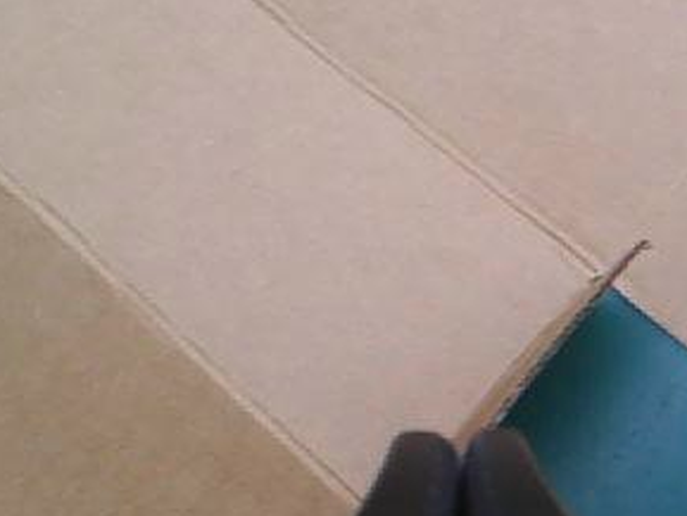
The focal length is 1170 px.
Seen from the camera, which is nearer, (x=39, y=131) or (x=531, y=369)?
(x=531, y=369)

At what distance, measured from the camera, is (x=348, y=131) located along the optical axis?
0.381 meters

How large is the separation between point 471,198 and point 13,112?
6.54 inches

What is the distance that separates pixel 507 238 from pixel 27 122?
0.570ft

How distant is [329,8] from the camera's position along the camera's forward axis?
391 mm

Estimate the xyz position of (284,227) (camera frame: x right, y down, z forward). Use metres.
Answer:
(-0.019, -0.010, 0.382)

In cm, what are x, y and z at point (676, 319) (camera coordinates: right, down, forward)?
(9.8, 1.8, 34.1)

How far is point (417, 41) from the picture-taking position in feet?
1.246

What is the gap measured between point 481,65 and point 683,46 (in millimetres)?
64

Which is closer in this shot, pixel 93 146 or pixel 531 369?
pixel 531 369

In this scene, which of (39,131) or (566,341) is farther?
(39,131)

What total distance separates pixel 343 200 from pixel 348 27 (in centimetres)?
5.9

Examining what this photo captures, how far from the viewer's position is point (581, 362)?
1.143 ft

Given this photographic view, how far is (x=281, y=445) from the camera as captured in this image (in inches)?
14.55

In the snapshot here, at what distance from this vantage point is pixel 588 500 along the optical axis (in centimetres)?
34.2

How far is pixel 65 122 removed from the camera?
41.2cm

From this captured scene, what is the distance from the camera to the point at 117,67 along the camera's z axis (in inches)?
16.12

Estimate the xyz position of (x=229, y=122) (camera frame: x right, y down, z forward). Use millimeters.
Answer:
(-38, -45, 394)

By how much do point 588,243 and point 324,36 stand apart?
0.370ft

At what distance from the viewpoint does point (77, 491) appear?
1.270 ft

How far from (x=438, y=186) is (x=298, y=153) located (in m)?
0.049
